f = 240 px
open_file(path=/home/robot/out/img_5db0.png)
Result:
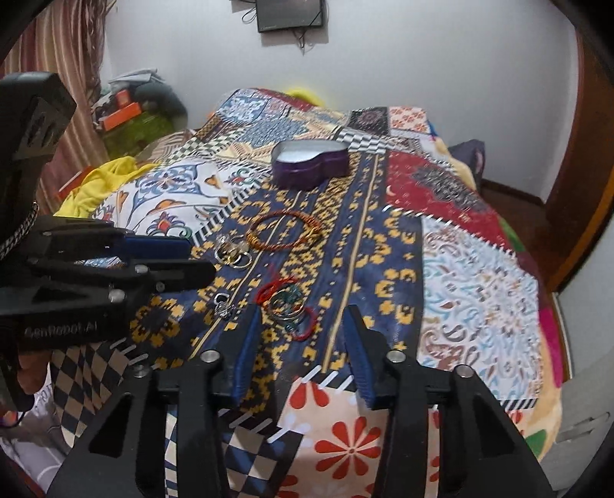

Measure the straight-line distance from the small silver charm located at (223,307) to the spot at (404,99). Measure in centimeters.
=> About 153.8 cm apart.
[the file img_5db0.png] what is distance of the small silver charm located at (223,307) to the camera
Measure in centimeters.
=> Around 14.7 cm.
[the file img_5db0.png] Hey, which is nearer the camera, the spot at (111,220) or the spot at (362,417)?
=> Pretty sure it's the spot at (362,417).
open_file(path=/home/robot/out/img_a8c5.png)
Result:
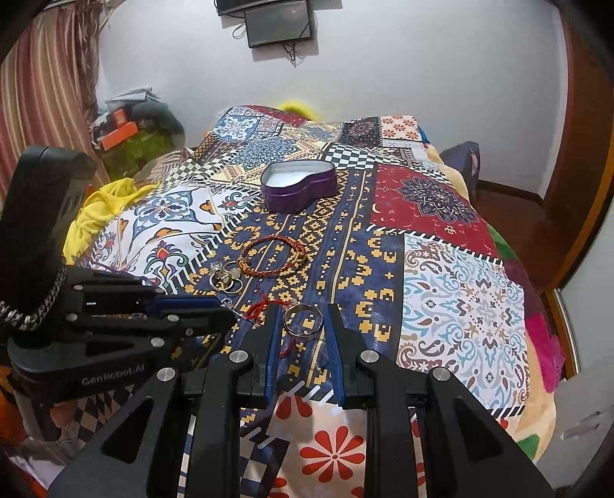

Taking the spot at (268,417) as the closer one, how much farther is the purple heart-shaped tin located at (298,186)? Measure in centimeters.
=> It's 15.1 cm deeper.
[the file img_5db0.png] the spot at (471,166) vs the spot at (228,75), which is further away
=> The spot at (228,75) is farther.
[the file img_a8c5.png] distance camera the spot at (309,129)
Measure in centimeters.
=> Somewhere near 73.9 cm.
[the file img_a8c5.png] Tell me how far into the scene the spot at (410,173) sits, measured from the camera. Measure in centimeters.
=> It's about 32.9 cm away.
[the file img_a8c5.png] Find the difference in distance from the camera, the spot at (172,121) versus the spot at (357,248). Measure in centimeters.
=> Approximately 120.7 cm.
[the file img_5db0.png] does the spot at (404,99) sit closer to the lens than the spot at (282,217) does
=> No.
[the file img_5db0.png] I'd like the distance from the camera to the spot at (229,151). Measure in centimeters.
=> Its depth is about 35.6 cm.
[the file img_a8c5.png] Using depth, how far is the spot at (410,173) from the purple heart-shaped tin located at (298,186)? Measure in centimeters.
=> Close to 19.3 cm.
